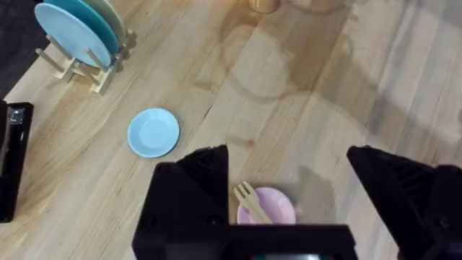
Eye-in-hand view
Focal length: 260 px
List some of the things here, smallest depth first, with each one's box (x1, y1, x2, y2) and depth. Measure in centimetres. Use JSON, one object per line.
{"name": "large light blue plate", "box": [45, 0, 119, 53], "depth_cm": 35.3}
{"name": "wooden fork", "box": [233, 181, 272, 224], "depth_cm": 36.3}
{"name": "pink plate", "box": [237, 187, 296, 225], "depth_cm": 36.6}
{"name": "large light blue plate", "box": [35, 3, 111, 66], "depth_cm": 38.0}
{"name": "beige plate", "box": [84, 0, 126, 42], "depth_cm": 40.5}
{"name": "small blue plate", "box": [127, 108, 180, 157], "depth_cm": 40.9}
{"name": "wooden dish rack", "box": [35, 30, 136, 95], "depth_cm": 43.5}

